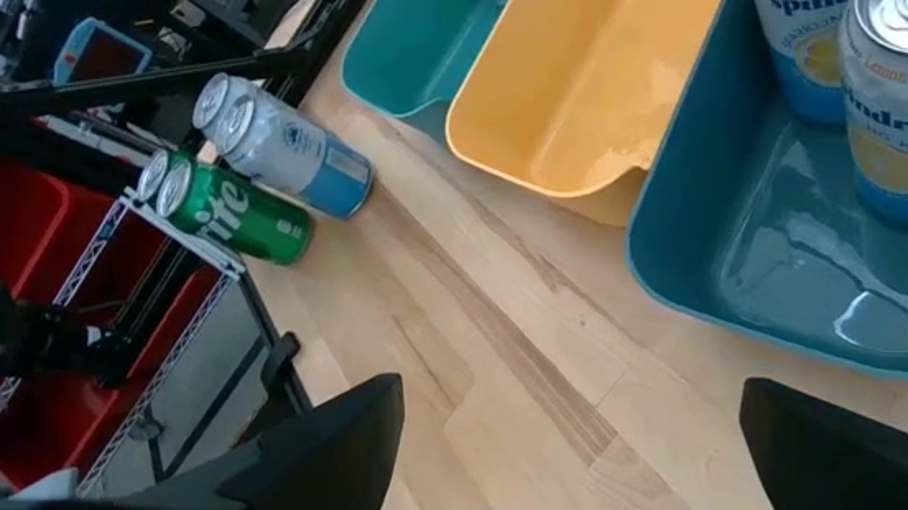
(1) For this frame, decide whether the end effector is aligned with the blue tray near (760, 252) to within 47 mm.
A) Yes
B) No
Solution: B) No
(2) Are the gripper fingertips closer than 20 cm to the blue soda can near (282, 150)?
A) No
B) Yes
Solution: A) No
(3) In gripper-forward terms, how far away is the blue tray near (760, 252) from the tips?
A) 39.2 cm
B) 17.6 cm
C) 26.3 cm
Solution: B) 17.6 cm
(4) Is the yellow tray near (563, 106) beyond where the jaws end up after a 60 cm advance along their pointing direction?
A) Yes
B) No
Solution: B) No
